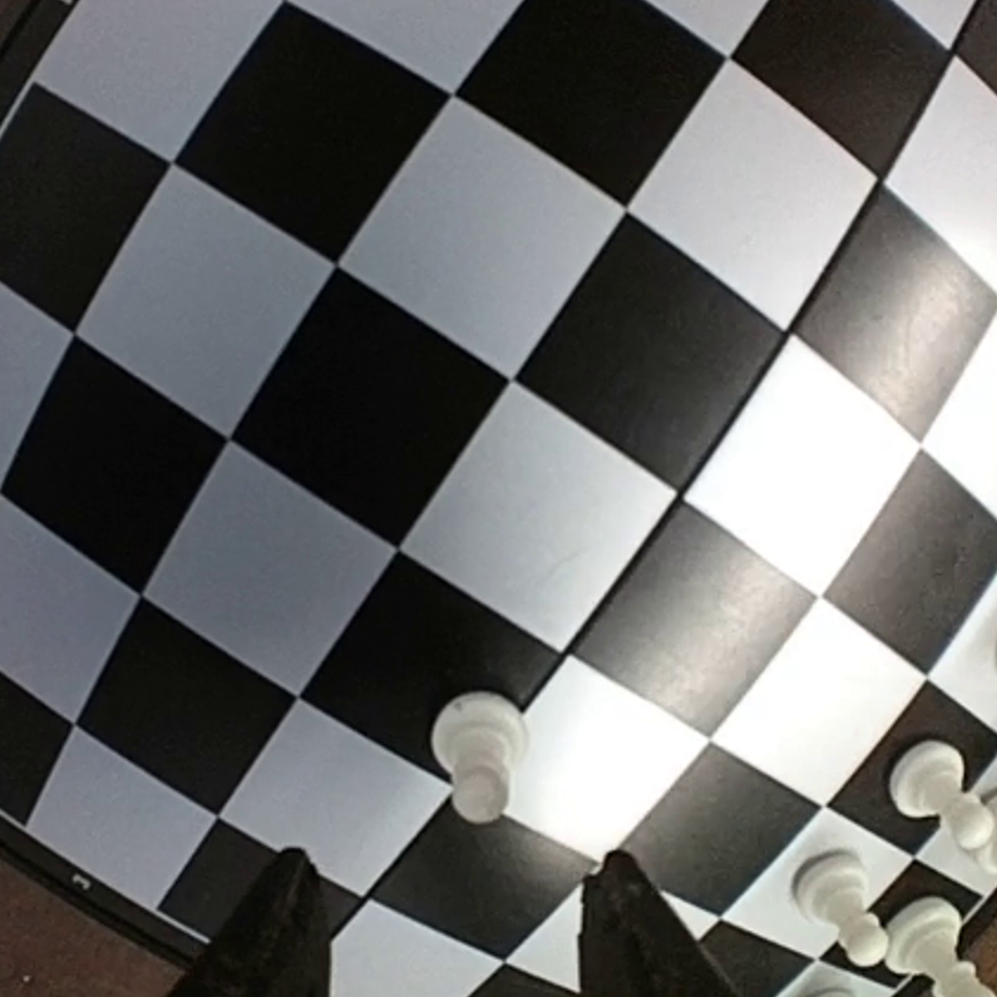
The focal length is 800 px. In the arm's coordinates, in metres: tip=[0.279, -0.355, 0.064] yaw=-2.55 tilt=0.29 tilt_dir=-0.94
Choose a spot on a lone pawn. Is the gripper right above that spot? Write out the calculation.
Lone pawn: pixel (479, 756)
Where the gripper would land: (455, 826)
Gap right in the image ≈ 0.004 m
Gap up in the image ≈ 0.008 m
Image right, in the arm's axes = (cos(yaw), sin(yaw)) = (cos(-2.55), sin(-2.55)) = (-0.830, -0.558)
Image up, in the arm's axes = (-sin(yaw), cos(yaw)) = (0.558, -0.830)
Move = gap right × image right + gap up × image up = 0.004 × (-0.830, -0.558) + 0.008 × (0.558, -0.830) = (0.001, -0.009) m
New position = tip + move = (0.279, -0.355) + (0.001, -0.009) = (0.280, -0.364) m
Distance to move = √(0.001² + (-0.009)²) = 0.009 m
Lined up (within 0.02 m)? 0.009 < 0.02, so yes
